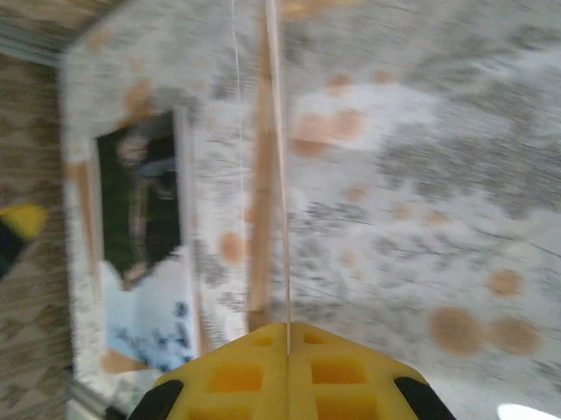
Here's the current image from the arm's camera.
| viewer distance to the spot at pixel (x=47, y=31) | 70.9 centimetres |
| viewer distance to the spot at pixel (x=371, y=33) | 30.7 centimetres |
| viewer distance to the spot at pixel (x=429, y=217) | 28.3 centimetres |
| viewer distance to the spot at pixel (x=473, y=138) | 26.0 centimetres |
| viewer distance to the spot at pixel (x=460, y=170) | 26.7 centimetres |
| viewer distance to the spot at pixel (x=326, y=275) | 34.5 centimetres |
